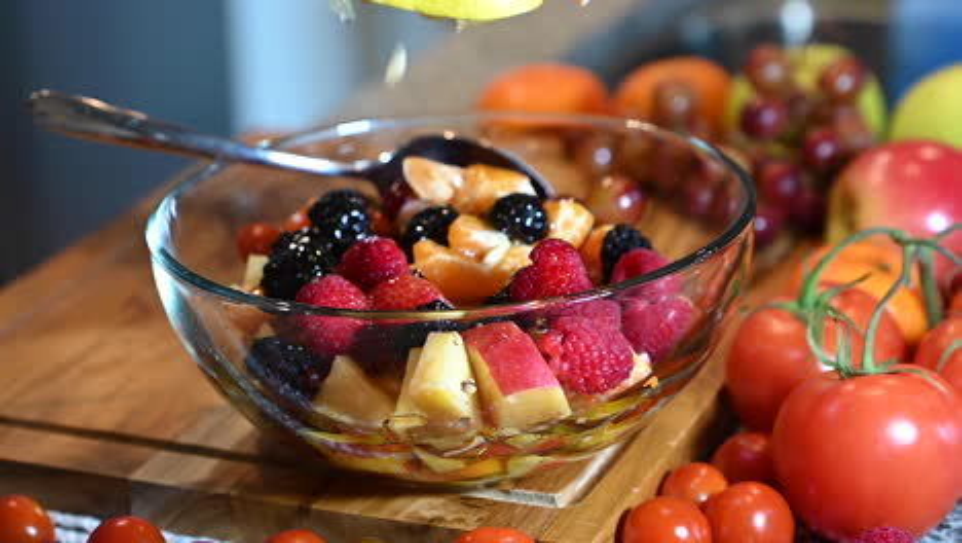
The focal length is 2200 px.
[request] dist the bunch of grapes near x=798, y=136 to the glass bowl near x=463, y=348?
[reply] 0.348 metres.
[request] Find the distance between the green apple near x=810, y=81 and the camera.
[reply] 1.060 metres.
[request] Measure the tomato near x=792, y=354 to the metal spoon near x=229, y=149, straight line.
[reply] 0.226 metres.
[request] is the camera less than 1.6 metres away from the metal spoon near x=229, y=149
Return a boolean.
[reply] True
